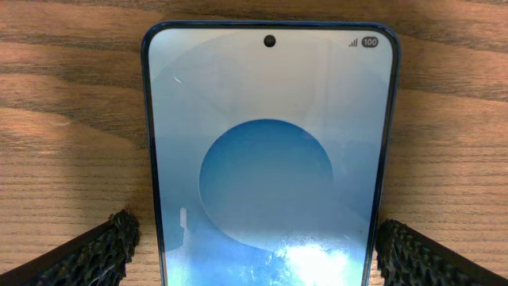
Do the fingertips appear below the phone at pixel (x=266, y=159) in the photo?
yes
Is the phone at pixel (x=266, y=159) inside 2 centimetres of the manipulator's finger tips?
no
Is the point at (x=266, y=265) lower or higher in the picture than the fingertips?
lower
